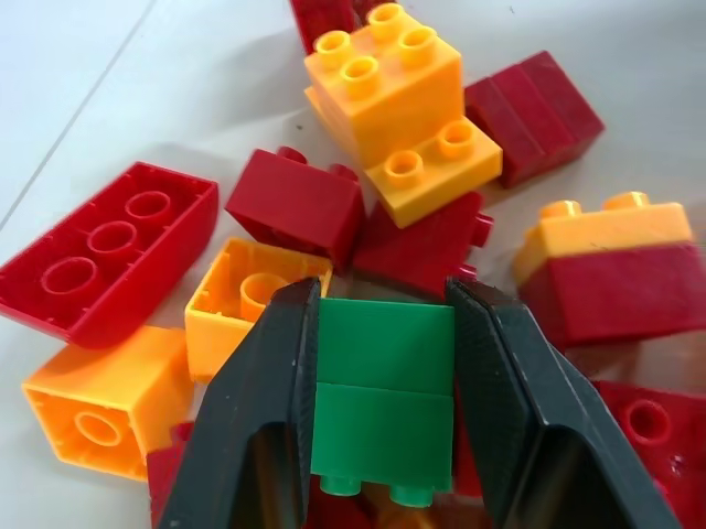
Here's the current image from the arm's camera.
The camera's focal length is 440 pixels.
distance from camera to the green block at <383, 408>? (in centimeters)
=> 8.9 centimeters from the camera.
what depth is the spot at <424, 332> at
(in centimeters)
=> It's about 9.0 centimeters away.
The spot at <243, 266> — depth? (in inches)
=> Around 4.9 inches.
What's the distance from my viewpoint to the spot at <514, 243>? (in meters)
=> It's roughly 0.127 meters from the lens.
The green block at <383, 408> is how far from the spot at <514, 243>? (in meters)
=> My estimate is 0.067 meters.
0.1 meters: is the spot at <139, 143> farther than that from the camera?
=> yes
